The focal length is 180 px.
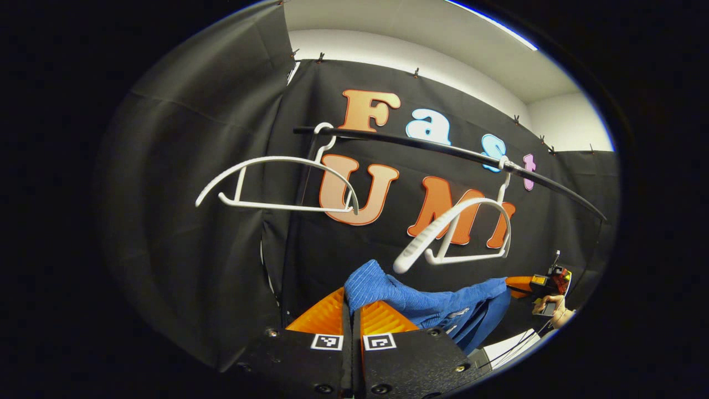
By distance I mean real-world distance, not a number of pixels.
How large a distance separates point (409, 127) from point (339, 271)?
0.861 meters

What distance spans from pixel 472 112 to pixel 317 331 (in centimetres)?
115.5

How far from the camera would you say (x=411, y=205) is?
74.9 centimetres

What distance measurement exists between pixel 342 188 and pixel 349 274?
1.612 ft

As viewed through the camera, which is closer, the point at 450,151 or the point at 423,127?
the point at 450,151

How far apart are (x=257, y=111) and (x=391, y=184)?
2.292 feet

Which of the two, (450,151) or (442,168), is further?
(442,168)

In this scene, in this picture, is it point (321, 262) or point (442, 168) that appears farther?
point (321, 262)

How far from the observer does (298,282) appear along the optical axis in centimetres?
87.9

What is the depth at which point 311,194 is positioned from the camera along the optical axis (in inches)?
30.45

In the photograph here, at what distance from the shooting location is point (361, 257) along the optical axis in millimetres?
808

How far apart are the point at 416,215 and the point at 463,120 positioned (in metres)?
0.639

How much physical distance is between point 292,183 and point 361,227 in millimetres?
392

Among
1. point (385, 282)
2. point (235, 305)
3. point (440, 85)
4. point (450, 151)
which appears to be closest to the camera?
point (385, 282)

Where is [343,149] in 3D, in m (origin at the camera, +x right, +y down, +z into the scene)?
(-0.049, -0.256, 0.731)

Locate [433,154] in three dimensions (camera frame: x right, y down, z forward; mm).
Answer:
(362, -250, 729)

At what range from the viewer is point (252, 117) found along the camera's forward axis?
0.568 meters

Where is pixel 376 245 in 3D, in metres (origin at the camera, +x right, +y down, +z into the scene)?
(0.098, 0.227, 0.790)

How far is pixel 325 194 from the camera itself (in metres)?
0.760

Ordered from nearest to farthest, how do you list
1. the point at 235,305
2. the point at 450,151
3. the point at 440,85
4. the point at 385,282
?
the point at 385,282 → the point at 450,151 → the point at 235,305 → the point at 440,85

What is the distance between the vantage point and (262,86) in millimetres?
538

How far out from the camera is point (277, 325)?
2.550ft

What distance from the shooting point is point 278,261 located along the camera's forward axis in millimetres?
828
